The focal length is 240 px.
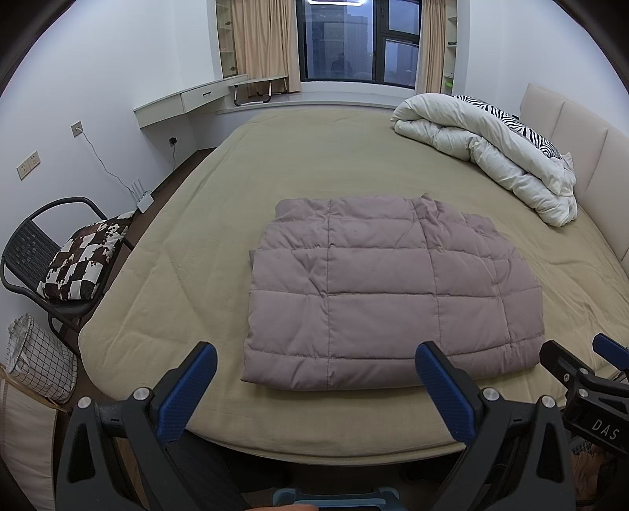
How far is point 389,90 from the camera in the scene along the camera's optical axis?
7.615 ft

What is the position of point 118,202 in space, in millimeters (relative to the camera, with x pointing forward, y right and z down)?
(1337, -1512, -538)

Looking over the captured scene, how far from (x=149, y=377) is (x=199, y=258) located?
10.24 inches

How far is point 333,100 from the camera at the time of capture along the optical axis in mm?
1926

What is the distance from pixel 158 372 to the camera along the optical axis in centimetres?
30.1

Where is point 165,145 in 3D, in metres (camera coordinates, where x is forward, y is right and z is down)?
(1.756, -1.441, -1.220)

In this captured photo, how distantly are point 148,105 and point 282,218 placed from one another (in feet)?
6.298

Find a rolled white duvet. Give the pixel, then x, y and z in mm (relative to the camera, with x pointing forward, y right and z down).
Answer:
(491, 146), at (682, 710, -510)

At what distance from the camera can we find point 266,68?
215.7 centimetres

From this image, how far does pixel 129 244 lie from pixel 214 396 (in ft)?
3.430

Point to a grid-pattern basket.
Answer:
(35, 362)

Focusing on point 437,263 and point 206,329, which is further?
point 206,329

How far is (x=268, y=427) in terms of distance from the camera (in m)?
0.267

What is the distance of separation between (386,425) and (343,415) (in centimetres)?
6.0

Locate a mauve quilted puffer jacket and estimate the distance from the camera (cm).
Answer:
[389,291], 29.8 cm

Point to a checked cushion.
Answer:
[82,256]

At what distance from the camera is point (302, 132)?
1.008 metres

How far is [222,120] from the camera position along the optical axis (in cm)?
204.2

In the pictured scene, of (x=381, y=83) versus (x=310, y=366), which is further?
(x=381, y=83)

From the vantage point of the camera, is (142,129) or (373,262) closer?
(373,262)

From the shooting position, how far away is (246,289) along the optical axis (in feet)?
1.333

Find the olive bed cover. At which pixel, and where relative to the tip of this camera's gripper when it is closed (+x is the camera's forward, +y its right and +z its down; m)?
[196, 252], offset (0.343, -0.254, -0.078)
